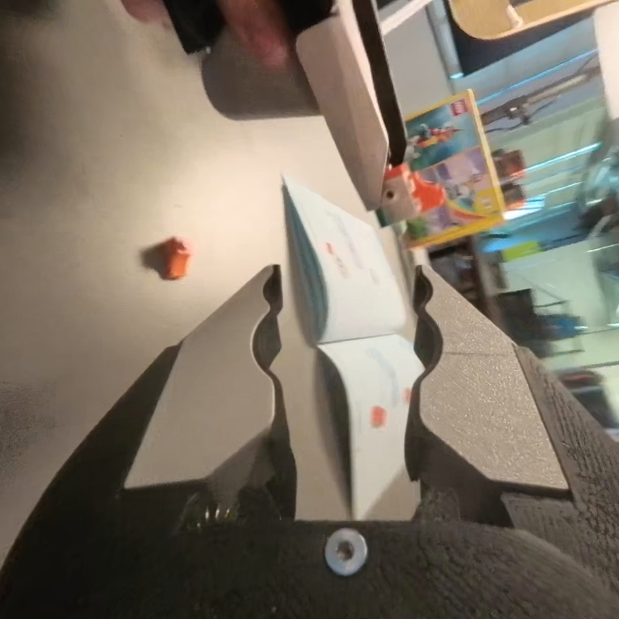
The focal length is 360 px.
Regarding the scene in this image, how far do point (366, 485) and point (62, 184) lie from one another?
9.53 inches

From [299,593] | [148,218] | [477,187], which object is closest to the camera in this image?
[299,593]

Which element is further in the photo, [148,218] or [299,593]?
[148,218]

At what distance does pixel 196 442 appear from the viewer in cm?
7.3

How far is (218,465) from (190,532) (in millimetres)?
11

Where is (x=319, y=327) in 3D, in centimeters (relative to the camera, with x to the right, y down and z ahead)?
(0.9, 1.2, 25.4)

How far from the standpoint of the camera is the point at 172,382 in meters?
0.087

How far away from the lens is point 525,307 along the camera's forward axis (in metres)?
2.916

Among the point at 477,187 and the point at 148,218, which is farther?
the point at 477,187

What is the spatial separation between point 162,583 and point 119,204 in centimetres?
14.3

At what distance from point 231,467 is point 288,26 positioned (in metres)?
0.122

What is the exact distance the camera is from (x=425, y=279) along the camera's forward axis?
0.389ft

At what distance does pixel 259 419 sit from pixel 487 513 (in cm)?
4.6

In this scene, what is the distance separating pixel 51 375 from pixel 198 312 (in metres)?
0.063

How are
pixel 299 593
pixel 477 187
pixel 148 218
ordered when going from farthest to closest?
pixel 477 187 → pixel 148 218 → pixel 299 593

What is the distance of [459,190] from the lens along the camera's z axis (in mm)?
487

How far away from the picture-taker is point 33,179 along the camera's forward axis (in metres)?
0.132

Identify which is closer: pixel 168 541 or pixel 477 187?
pixel 168 541

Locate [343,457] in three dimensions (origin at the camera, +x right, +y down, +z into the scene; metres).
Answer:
(0.025, 0.101, 0.250)

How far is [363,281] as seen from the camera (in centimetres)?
31.8

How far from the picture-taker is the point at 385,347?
33.2 cm

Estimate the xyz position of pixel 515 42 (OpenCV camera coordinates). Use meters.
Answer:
(1.095, -1.414, 1.762)

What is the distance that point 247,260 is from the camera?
21.5 cm
